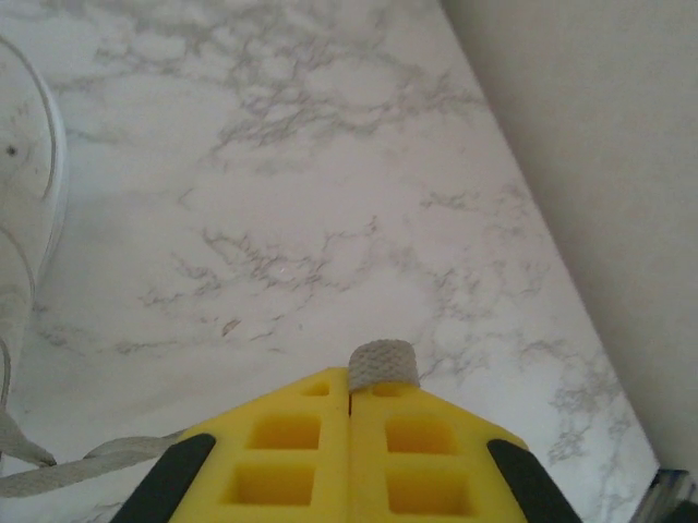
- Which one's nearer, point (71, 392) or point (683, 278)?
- Point (71, 392)
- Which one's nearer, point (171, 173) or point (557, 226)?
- Point (171, 173)
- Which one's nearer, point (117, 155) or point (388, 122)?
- Point (117, 155)
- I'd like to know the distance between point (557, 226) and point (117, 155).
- Around 52.2 centimeters
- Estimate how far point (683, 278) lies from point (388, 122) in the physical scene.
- Around 37.9 centimeters
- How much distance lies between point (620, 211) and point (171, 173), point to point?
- Around 50.2 centimeters
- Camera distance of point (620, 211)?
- Around 51.1 centimeters
